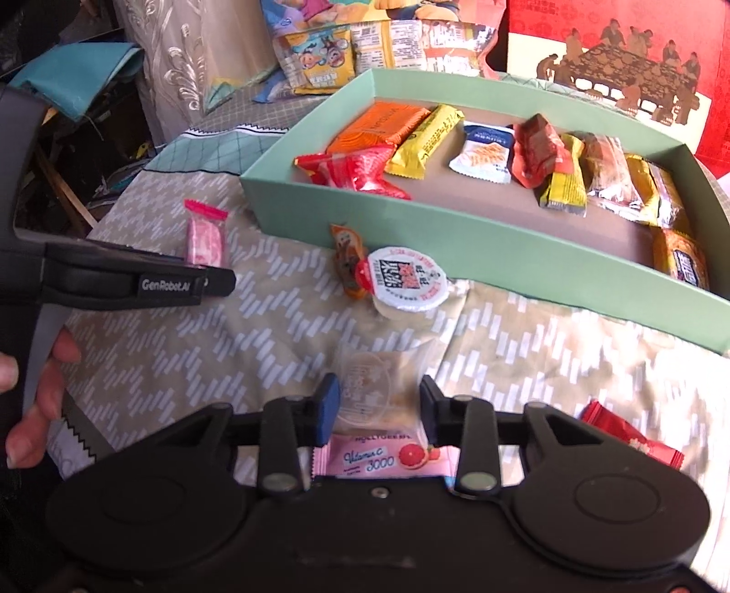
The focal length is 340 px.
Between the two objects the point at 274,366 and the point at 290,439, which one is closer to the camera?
the point at 290,439

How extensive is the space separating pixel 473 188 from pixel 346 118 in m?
0.159

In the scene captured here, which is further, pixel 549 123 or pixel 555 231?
pixel 549 123

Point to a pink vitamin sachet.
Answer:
(379,459)

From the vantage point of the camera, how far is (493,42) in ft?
1.044

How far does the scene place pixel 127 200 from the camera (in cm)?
33.9

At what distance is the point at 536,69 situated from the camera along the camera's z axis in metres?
0.366

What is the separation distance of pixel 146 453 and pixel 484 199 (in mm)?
265

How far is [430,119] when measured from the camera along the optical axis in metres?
0.294

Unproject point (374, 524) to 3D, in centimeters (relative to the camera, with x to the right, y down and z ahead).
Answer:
(0.0, 3.6, 4.7)

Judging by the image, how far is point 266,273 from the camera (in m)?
0.238

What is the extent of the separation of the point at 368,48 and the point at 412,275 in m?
0.344

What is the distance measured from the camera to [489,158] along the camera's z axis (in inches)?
10.30

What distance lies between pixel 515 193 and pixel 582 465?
0.806 ft

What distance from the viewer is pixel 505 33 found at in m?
0.340

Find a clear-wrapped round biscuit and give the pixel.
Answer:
[365,388]

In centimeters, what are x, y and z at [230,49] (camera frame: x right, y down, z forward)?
(-28.1, -48.2, 46.9)

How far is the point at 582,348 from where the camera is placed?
17.6 cm

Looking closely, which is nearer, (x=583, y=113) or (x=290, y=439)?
(x=290, y=439)
